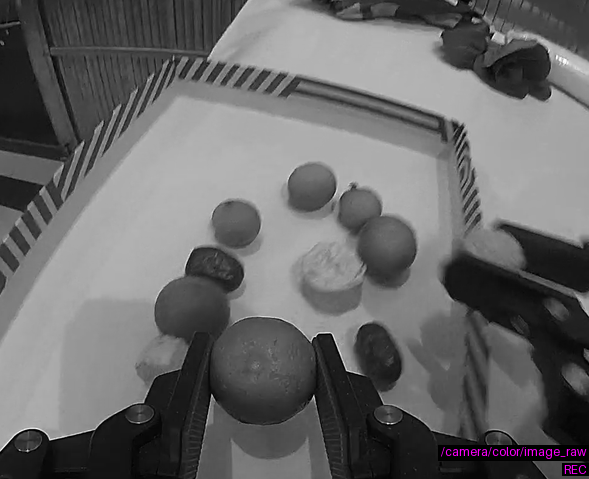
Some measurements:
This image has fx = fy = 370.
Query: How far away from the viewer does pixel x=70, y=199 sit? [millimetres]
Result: That's 183 mm.
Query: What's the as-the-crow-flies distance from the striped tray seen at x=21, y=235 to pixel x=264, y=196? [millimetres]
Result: 138 mm or so.
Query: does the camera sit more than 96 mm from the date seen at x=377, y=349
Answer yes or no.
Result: yes
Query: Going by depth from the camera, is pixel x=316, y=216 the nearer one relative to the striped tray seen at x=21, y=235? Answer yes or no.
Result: no
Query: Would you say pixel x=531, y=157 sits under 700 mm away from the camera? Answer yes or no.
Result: yes
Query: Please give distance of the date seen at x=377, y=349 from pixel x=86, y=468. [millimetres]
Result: ~123 mm
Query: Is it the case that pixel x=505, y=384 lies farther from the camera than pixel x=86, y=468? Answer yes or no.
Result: yes
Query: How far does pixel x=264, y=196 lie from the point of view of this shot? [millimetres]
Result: Depth: 220 mm.
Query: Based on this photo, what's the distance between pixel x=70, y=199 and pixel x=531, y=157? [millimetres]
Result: 373 mm or so.
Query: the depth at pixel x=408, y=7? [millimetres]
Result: It's roughly 436 mm from the lens.
